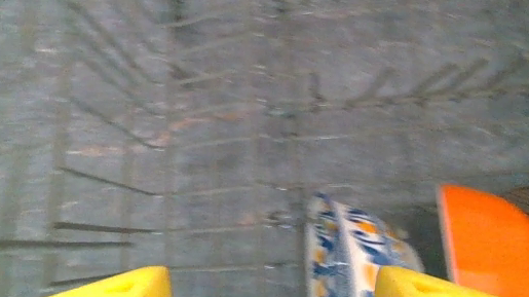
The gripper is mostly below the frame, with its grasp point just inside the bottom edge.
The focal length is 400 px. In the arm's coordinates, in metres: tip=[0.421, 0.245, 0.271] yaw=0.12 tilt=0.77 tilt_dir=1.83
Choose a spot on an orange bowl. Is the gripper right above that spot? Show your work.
Orange bowl: pixel (498, 251)
Where the gripper would land: (311, 270)
Error right in the picture ≈ 0.101 m
Error up in the picture ≈ 0.011 m
Picture right, in the arm's axes = (cos(yaw), sin(yaw)) = (cos(0.12), sin(0.12)) = (0.993, 0.120)
Picture up, in the arm's axes = (-sin(yaw), cos(yaw)) = (-0.120, 0.993)
Move = error right · picture right + error up · picture up = 0.101 · (0.993, 0.120) + 0.011 · (-0.120, 0.993) = (0.099, 0.023) m
New position = tip + move = (0.421, 0.245) + (0.099, 0.023) = (0.520, 0.268) m
Distance to move = √(0.099² + 0.023²) = 0.102 m
Lined up (within 0.02 m)? 0.102 ≥ 0.02, so no
